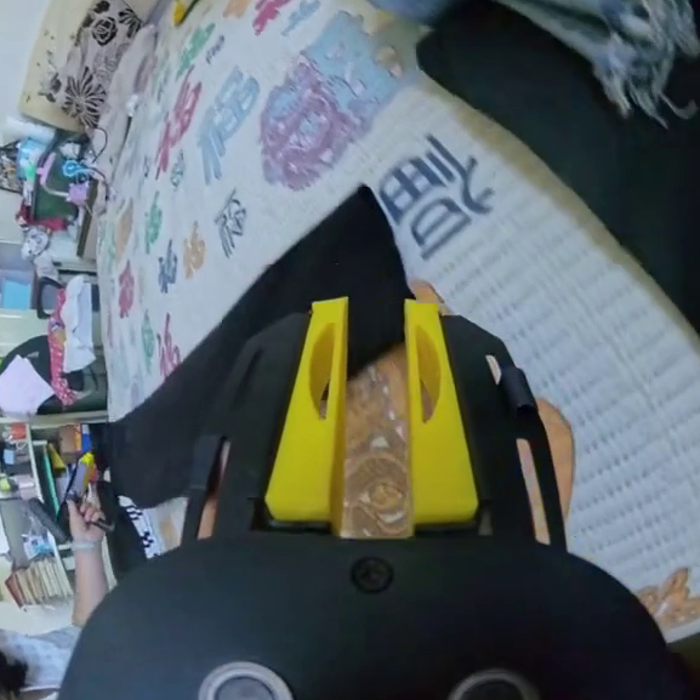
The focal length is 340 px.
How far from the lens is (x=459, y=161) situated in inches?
6.71

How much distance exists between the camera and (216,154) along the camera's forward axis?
0.365 m

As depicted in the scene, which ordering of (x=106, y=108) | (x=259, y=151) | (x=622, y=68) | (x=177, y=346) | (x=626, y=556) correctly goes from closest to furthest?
(x=622, y=68) → (x=626, y=556) → (x=259, y=151) → (x=177, y=346) → (x=106, y=108)

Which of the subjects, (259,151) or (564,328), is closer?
(564,328)

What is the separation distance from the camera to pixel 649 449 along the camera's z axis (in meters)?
0.115

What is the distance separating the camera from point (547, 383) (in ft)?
0.483

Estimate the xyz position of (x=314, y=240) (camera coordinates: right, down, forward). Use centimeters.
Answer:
(-2.7, -8.0, 24.2)

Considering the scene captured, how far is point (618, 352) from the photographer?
4.90 inches

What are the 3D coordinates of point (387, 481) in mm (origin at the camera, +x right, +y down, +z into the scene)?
(23, 85, 213)

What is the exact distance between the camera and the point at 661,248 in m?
0.101

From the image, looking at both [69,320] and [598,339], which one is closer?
[598,339]

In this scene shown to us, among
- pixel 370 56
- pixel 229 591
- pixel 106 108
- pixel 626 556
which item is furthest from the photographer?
pixel 106 108

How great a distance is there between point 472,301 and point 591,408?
0.265 feet

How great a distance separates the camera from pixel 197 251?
15.41 inches

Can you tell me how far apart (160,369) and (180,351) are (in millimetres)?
106

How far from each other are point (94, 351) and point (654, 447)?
1.774 meters

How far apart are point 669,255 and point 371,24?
11.22 inches

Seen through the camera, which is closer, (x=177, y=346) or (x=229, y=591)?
(x=229, y=591)

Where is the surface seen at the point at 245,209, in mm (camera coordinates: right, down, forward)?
(-106, -137, 312)

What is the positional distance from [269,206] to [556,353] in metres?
0.257

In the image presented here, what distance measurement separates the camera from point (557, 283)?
14.2 cm

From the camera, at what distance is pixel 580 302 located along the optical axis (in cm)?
13.5

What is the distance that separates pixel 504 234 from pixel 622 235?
0.061m
